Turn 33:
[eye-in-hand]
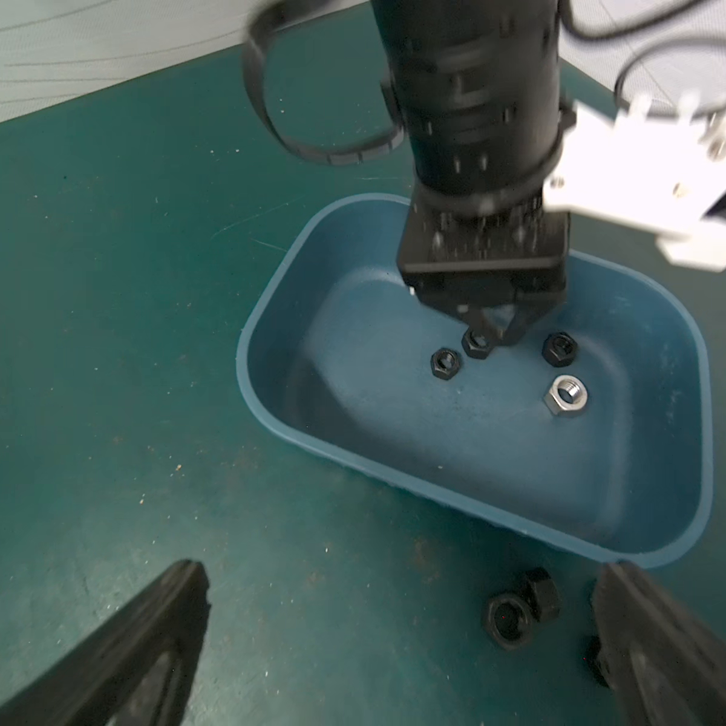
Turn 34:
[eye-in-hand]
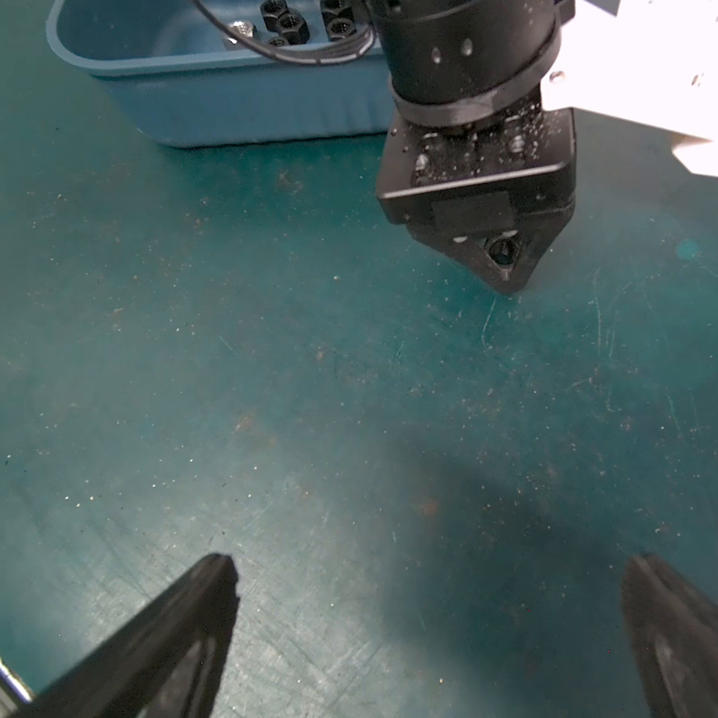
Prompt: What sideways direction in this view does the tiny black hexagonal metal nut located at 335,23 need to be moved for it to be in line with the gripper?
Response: right

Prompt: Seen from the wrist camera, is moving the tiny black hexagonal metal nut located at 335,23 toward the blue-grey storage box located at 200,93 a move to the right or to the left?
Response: left

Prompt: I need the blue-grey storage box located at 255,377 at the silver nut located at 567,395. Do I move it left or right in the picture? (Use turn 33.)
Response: right

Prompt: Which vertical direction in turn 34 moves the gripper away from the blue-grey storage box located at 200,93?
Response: down

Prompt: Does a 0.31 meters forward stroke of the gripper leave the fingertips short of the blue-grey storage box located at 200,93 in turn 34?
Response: no

